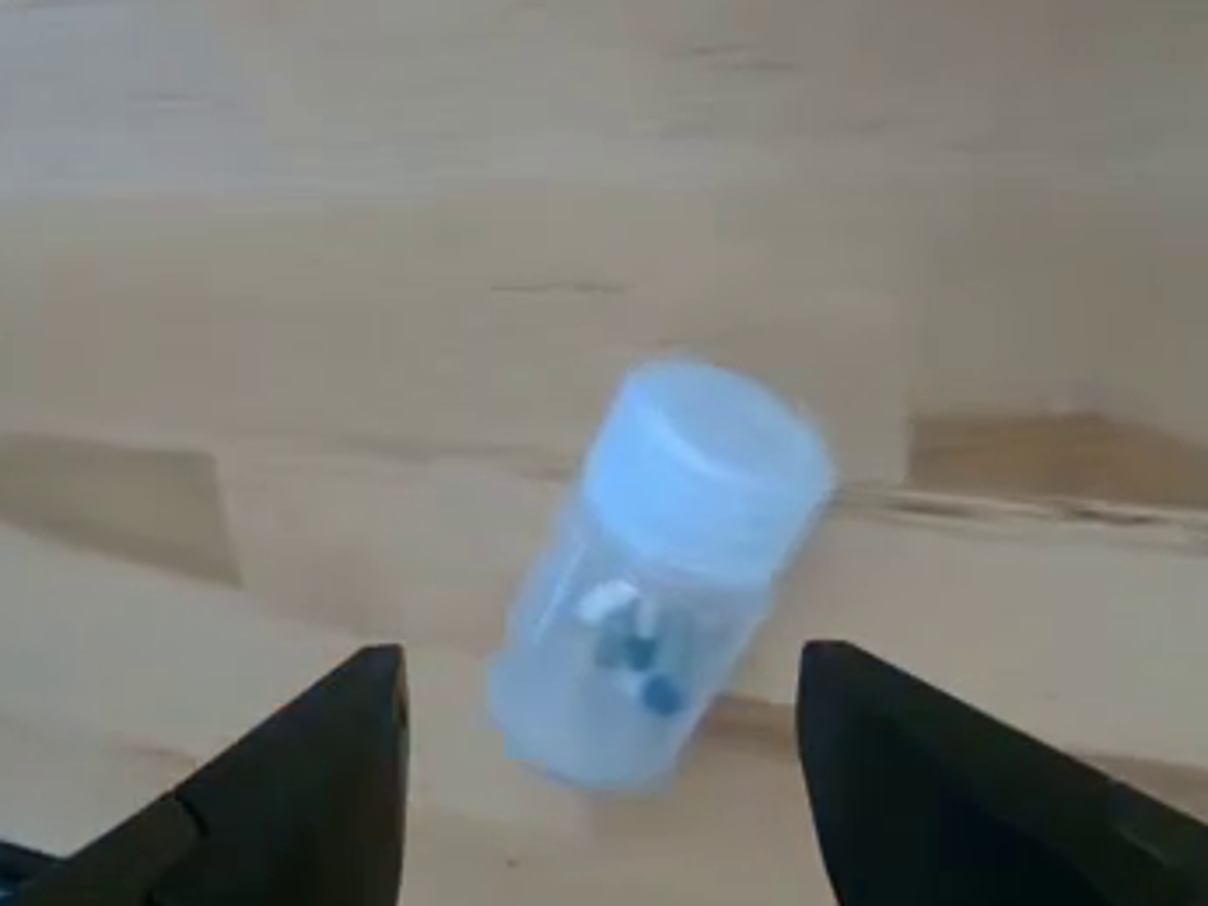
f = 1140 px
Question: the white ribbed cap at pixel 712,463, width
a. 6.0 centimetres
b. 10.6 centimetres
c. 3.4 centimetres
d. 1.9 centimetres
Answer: c

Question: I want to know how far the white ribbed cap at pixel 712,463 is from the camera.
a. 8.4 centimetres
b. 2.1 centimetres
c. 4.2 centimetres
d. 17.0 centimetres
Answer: d

